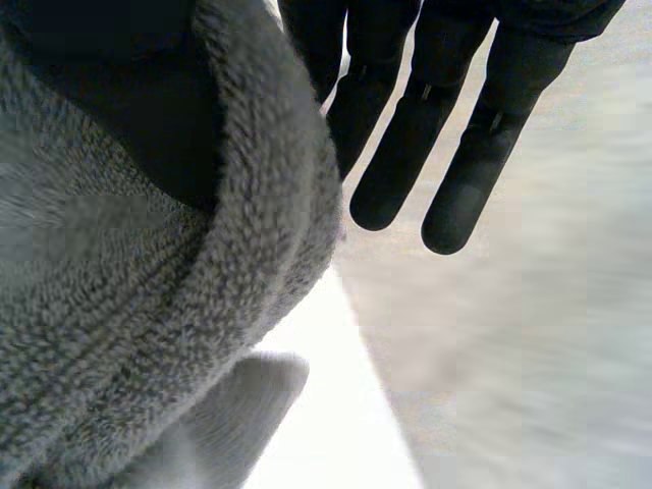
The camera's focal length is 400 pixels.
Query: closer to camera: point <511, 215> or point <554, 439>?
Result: point <554, 439>
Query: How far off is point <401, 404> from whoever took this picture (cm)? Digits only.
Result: 53.3
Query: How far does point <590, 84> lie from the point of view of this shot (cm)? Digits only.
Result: 54.3
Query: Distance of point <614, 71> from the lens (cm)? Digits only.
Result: 53.2
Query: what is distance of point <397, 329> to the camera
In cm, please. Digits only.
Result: 57.1
